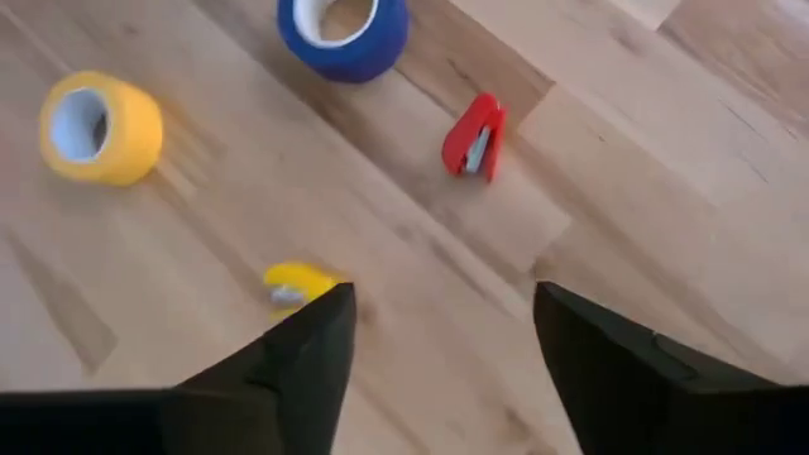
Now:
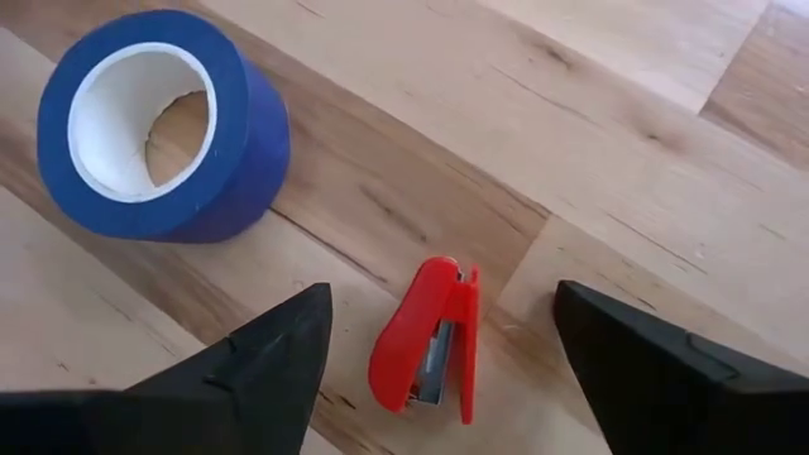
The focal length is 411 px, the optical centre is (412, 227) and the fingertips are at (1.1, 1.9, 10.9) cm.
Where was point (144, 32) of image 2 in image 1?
out of view
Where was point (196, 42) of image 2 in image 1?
out of view
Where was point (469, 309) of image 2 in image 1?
[499, 123]
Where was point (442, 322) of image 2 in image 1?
[484, 127]
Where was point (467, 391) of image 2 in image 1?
[491, 166]
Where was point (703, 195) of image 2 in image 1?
[645, 79]
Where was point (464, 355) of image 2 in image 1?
[492, 149]
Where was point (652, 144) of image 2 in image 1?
[620, 46]
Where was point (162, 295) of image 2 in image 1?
[325, 111]
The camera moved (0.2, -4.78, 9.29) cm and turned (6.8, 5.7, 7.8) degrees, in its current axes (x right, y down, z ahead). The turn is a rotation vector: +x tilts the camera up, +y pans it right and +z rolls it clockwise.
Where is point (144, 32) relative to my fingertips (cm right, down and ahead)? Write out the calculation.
Same point in image 1: out of view, so can't triangulate
Depth by eye ≈ 10.7 cm
Right of the camera ≈ -7.1 cm
Down from the camera ≈ -5.2 cm
From the fingertips = (right, down, depth) - fingertips = (-7.1, -5.2, 10.7) - (1.1, 1.9, 10.9) = (-8.2, -7.1, -0.2) cm
Is that point where the fingertips would close? no
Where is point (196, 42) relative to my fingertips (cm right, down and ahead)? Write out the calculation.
Same point in image 1: out of view, so can't triangulate
Depth by eye ≈ 10.4 cm
Right of the camera = (x - centre x) · depth / focal length = (196 - 412) · 10.4 / 411 = -5.5 cm
Down from the camera = (y - centre y) · depth / focal length = (42 - 227) · 10.4 / 411 = -4.7 cm
From the fingertips = (right, down, depth) - fingertips = (-5.5, -4.7, 10.4) - (1.1, 1.9, 10.9) = (-6.6, -6.6, -0.5) cm
Is that point where the fingertips would close? no
